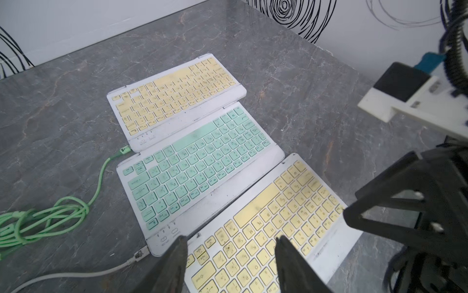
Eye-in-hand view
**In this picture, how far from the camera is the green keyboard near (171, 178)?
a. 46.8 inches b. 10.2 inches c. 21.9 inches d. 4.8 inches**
b. 10.2 inches

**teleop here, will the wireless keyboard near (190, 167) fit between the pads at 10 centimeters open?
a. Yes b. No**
b. No

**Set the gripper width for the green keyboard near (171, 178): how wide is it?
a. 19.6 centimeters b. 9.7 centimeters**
b. 9.7 centimeters

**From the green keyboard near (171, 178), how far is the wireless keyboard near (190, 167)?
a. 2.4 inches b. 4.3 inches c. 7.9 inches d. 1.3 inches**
d. 1.3 inches

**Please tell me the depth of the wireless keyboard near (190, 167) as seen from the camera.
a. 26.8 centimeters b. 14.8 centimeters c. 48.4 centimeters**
a. 26.8 centimeters

